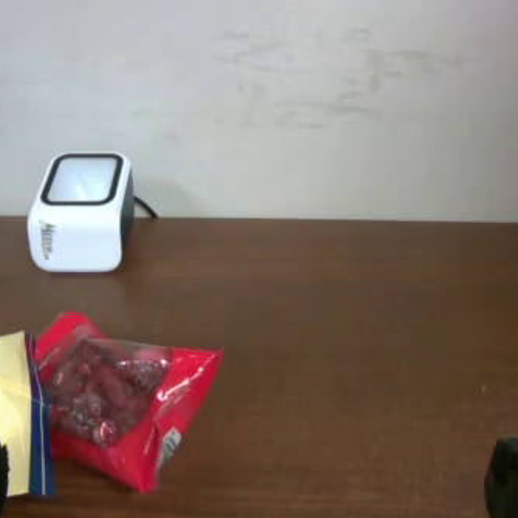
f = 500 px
Operator: Swinging the camera to the right, is the scanner lost from view earlier or later than the middle of the current shot? Return JSON.
Robot: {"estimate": "earlier"}
Operator: In a selfie-style mirrored version of this photo, is the scanner on the left side? Return JSON.
Robot: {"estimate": "no"}
